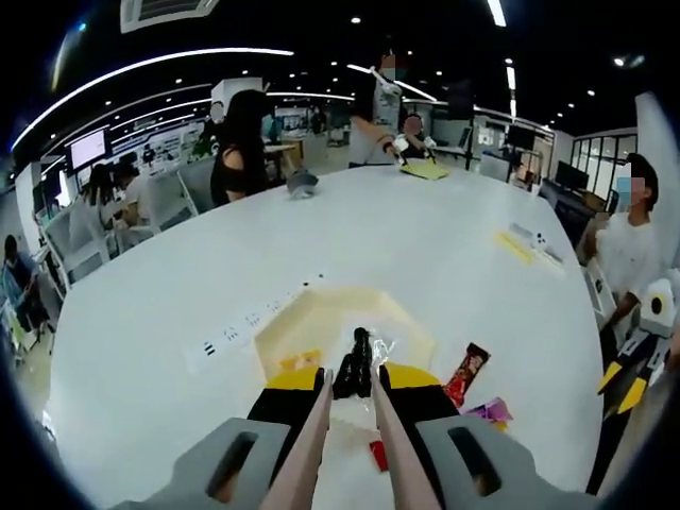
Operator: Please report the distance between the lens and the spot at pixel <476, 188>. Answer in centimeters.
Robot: I'd say 100.3 centimeters.
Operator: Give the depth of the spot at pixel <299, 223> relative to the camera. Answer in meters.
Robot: About 0.591 meters from the camera.
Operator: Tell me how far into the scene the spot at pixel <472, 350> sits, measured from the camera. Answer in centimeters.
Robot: Estimated at 25.2 centimeters.
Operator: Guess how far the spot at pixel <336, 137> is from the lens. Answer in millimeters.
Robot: The depth is 4891 millimeters.
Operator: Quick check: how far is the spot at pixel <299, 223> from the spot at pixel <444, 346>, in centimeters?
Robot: Around 46.6 centimeters.
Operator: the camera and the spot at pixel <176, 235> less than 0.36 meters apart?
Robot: Nope.
